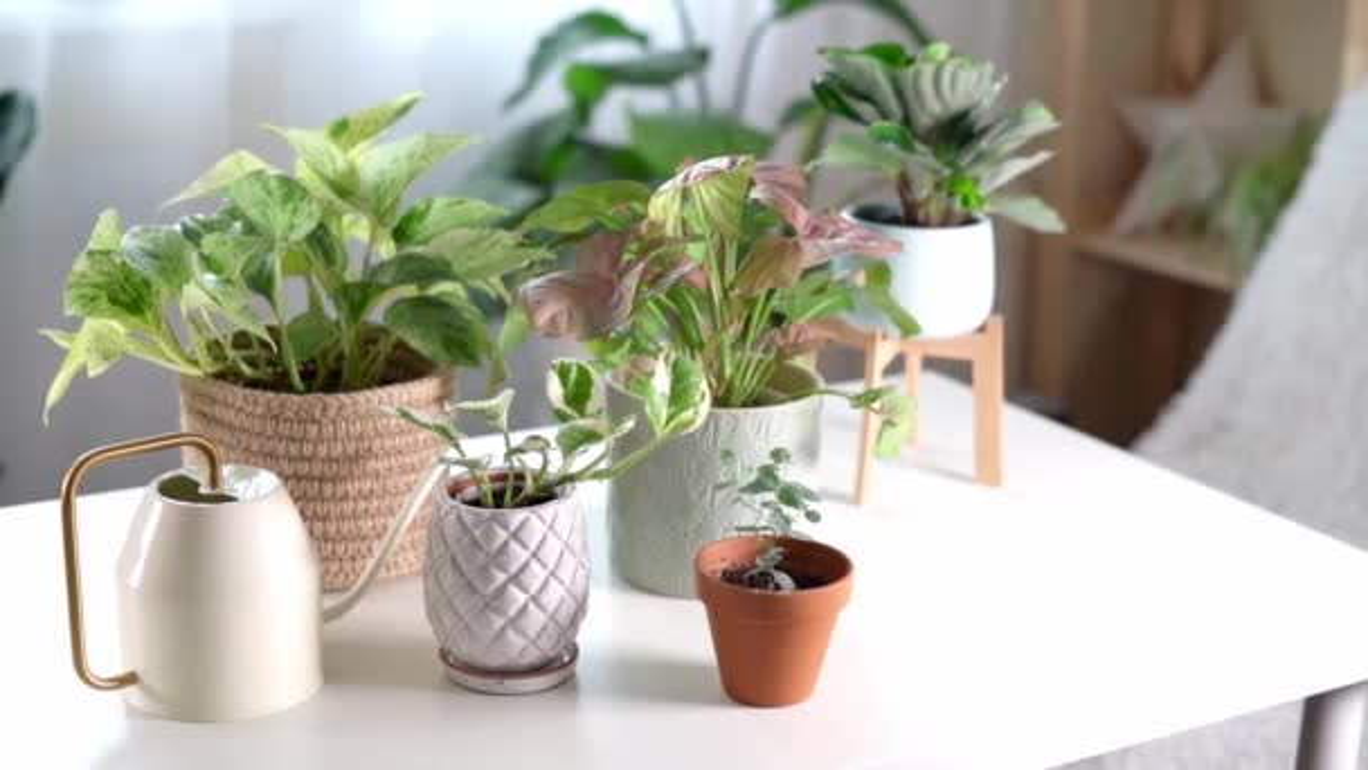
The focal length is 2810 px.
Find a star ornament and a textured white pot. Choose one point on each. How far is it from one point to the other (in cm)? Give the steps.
Star ornament: at (1198, 140), depth ≈ 388.8 cm
Textured white pot: at (691, 480), depth ≈ 223.4 cm
Offset in the image plane ≈ 81.7 cm
Depth offset = 388.8 − 223.4 = 165.4 cm
Total distance = √(offset in the image plane² + depth offset²) = √(81.7² + 165.4²) = 184.5 cm
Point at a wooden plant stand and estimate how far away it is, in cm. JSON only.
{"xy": [914, 359], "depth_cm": 260.4}
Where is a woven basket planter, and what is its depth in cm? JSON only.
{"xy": [331, 460], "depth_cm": 223.0}
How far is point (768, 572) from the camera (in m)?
2.10
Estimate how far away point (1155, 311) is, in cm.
433.3
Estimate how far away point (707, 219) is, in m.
2.15
